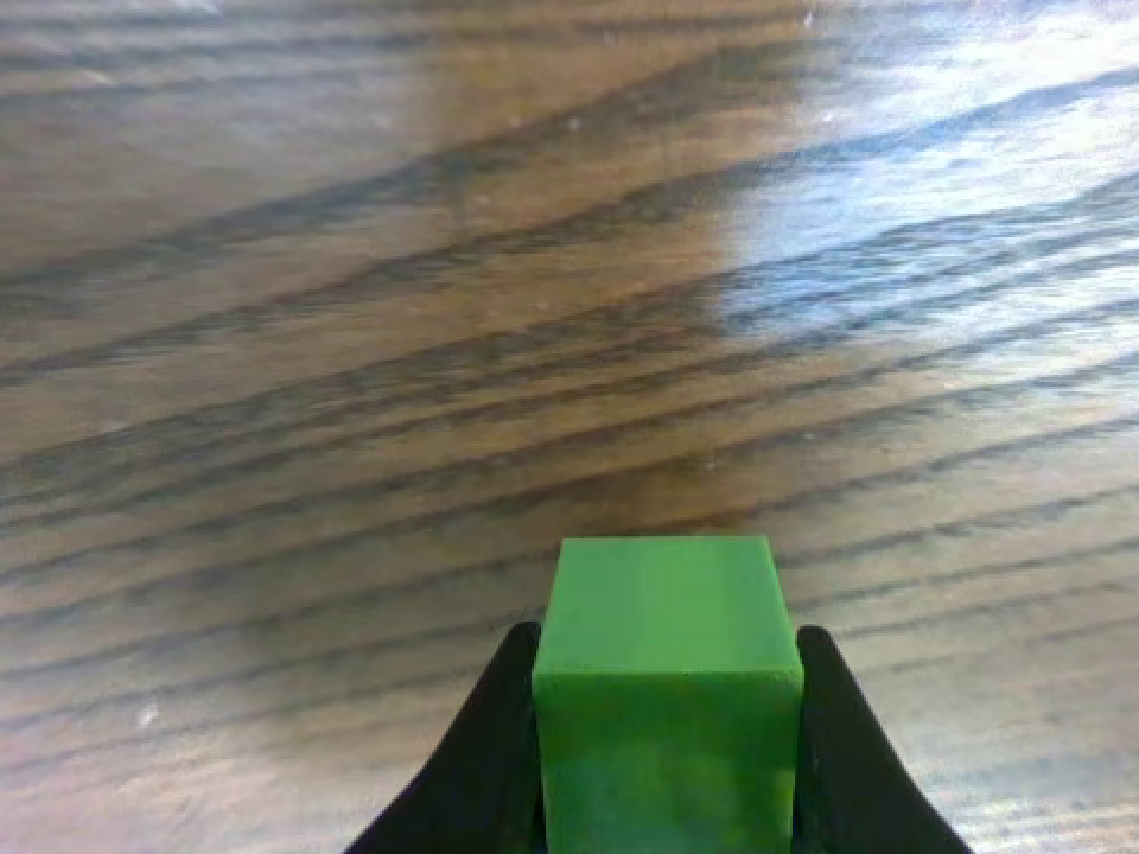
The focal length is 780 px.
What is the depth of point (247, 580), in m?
0.109
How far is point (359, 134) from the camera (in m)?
0.090
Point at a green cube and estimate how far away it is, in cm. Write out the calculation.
Location: (670, 674)
Edges: (535, 695), (800, 695)
Apparent size = 800 - 535 = 265 px
Actual size ≈ 2.6 cm
Depth = focal length × actual size / apparent size = 780 × 2.6 / 265 = 7.7 cm
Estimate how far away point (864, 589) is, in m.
0.116
